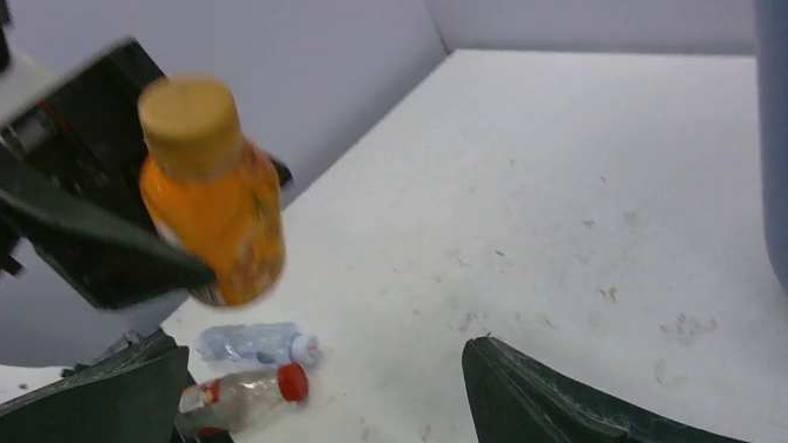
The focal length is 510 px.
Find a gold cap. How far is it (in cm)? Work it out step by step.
Pixel: (189, 118)
Endpoints: (144, 136), (237, 112)
Size in pixels = sqrt((237 - 144)^2 + (136 - 112)^2) = 96 px
True size ≈ 4.0 cm
Distance = focal length * true size / size in pixels = 510 * 4.0 / 96 = 21.2 cm
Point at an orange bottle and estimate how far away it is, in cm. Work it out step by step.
Pixel: (210, 189)
Endpoints: (154, 81), (264, 292)
Size in pixels = sqrt((264 - 154)^2 + (292 - 81)^2) = 238 px
True size ≈ 11.3 cm
Distance = focal length * true size / size in pixels = 510 * 11.3 / 238 = 24.2 cm
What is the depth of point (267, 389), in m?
0.55
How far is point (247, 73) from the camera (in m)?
0.77
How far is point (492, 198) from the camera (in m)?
0.61
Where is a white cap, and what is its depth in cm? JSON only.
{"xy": [306, 352], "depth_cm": 56.1}
